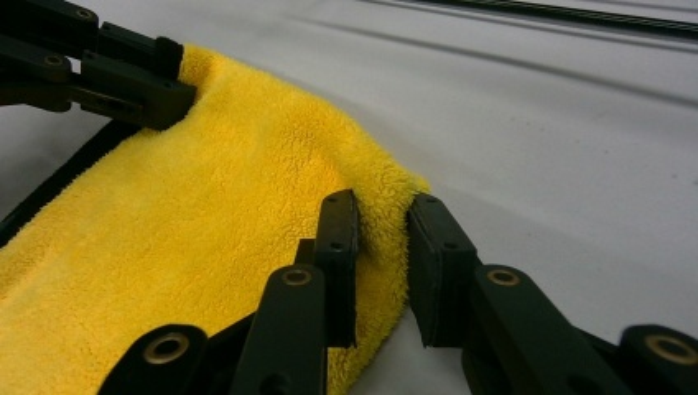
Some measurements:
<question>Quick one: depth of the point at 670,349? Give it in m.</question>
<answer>Roughly 0.052 m</answer>
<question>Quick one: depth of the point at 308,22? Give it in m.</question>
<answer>Roughly 0.176 m</answer>
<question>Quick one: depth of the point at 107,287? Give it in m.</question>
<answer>Roughly 0.113 m</answer>
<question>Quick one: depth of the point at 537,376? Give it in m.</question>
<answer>Roughly 0.046 m</answer>
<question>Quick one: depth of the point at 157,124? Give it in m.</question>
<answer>Roughly 0.145 m</answer>
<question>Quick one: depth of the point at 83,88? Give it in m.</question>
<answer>Roughly 0.131 m</answer>
